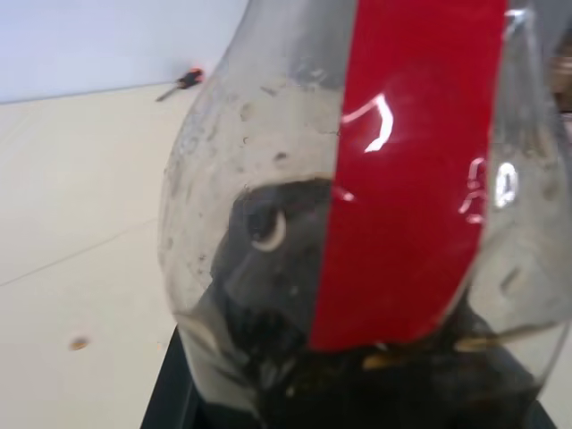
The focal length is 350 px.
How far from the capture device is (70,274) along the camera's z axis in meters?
0.248

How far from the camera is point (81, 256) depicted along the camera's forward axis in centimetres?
26.4

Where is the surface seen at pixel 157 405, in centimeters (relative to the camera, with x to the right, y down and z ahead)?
(-2.4, 3.5, 6.5)

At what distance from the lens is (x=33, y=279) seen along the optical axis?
240mm

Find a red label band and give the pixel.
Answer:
(411, 169)

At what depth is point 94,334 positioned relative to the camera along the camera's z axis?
8.31 inches

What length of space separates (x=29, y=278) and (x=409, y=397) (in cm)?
26.9

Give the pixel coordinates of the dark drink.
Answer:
[296,296]

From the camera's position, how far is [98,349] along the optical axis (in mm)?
204

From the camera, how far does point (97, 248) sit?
0.274 metres

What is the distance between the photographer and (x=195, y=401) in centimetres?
6.2

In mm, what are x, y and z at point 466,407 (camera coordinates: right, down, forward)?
(30, 32, 58)

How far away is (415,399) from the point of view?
58 mm

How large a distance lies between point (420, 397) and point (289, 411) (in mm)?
22
